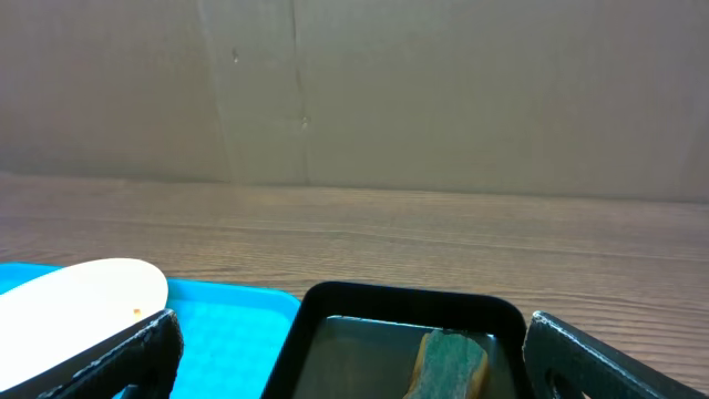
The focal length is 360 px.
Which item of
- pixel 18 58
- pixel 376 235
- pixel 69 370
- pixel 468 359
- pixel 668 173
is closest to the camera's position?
pixel 69 370

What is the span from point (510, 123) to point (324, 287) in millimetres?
404

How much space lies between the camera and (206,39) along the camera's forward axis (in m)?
0.564

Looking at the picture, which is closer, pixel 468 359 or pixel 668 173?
pixel 468 359

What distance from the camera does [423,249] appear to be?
46.1 centimetres

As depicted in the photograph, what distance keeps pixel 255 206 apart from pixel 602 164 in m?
0.559

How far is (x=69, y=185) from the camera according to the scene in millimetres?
686

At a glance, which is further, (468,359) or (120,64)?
(120,64)

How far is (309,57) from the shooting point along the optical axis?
1.828 feet

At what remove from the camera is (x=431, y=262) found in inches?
17.22

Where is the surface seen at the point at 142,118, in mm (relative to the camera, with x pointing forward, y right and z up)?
(651, -381, 146)

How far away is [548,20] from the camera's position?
0.488m

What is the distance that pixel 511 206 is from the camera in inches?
22.33

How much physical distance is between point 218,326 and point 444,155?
42.6cm

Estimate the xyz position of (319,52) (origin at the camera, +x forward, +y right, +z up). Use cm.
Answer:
(55.2, -4.9, 22.4)

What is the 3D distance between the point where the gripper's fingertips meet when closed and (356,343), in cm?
24.4

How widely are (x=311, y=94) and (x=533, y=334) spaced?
543mm

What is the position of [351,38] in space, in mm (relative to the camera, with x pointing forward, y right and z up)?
(536, 1, 239)

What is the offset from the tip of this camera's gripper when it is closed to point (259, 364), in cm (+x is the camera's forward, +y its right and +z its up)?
(20.8, -7.7, -10.6)

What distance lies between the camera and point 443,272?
41.8 centimetres

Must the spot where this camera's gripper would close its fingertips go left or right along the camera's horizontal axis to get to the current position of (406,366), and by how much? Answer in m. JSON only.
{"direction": "right", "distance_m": 0.046}

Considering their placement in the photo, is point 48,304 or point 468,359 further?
point 48,304

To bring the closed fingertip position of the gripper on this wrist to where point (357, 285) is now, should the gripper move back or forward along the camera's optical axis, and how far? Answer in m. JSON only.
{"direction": "forward", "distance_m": 0.239}

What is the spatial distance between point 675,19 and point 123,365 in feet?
2.197

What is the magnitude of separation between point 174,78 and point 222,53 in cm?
10.2

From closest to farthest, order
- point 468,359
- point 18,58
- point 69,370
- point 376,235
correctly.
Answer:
1. point 69,370
2. point 468,359
3. point 376,235
4. point 18,58

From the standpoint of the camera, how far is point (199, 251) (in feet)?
1.544
